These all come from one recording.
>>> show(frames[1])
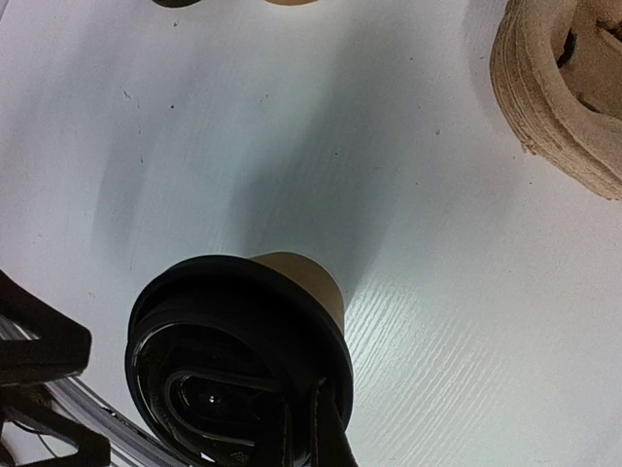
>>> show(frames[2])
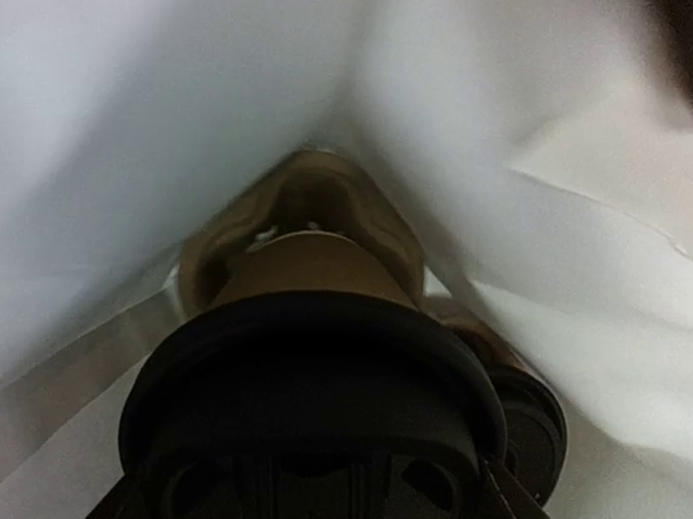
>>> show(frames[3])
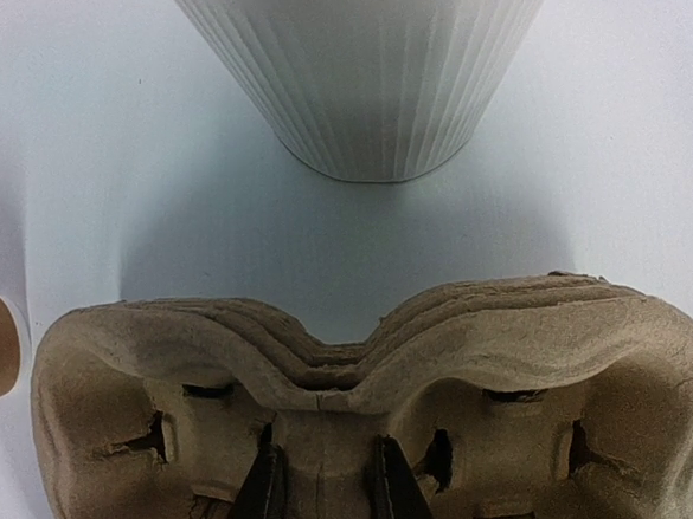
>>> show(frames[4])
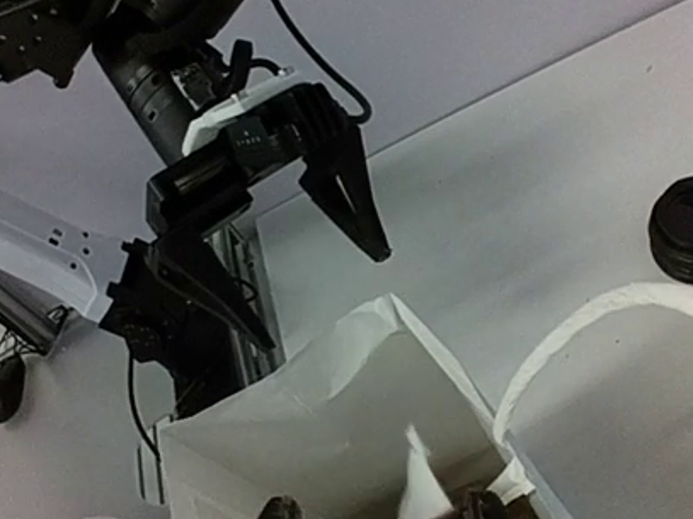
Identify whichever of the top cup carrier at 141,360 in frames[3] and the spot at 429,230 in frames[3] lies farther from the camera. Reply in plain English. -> I think the spot at 429,230 in frames[3].
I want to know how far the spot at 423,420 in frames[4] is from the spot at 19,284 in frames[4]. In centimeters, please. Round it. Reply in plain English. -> The distance is about 65 centimeters.
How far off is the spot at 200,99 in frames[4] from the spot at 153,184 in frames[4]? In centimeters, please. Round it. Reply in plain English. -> Around 5 centimeters, point to point.
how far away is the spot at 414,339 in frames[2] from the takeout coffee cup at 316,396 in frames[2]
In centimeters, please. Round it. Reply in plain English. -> My estimate is 2 centimeters.
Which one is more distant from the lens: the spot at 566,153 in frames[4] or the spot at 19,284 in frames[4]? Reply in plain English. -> The spot at 19,284 in frames[4] is deeper.
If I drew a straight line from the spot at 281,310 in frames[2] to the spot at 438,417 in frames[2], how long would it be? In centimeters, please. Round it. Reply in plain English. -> Close to 3 centimeters.
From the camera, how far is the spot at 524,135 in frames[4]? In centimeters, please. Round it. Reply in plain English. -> Its depth is about 62 centimeters.
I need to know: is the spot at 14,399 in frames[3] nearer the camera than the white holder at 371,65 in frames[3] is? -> no
